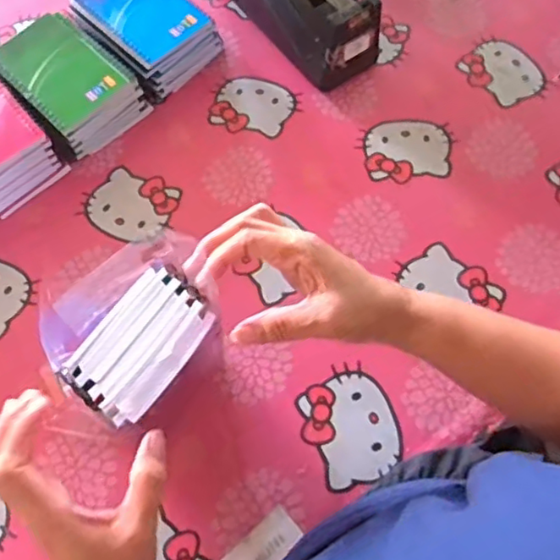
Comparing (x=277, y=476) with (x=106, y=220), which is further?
(x=106, y=220)

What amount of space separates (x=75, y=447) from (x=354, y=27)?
1.443ft

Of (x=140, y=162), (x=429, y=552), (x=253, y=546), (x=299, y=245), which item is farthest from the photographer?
(x=140, y=162)

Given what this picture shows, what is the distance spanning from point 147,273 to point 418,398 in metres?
0.246

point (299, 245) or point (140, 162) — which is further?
point (140, 162)

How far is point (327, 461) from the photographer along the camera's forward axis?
486 mm

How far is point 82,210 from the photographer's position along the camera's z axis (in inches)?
21.24

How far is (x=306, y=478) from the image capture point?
0.479 meters

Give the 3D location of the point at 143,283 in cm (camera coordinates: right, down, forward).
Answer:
(-9.2, 0.2, 38.9)

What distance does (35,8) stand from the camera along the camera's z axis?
2.039 feet

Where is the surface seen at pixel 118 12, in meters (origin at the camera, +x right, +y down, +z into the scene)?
(-0.163, -0.271, 0.550)

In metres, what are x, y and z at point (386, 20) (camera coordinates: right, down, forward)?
(0.118, -0.290, 0.639)

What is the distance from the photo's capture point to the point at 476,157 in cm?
58.0

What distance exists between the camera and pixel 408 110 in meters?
0.601

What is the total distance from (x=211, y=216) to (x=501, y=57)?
1.165ft

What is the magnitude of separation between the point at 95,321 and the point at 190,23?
13.06 inches

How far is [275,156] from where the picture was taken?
0.569 metres

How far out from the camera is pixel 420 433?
498 mm

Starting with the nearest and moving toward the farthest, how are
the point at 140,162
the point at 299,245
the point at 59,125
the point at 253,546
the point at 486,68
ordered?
the point at 299,245
the point at 253,546
the point at 59,125
the point at 140,162
the point at 486,68

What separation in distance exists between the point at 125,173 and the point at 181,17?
16.7cm

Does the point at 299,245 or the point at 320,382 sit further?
the point at 320,382

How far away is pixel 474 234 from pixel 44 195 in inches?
15.83

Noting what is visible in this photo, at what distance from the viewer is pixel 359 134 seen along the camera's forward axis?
58.5cm
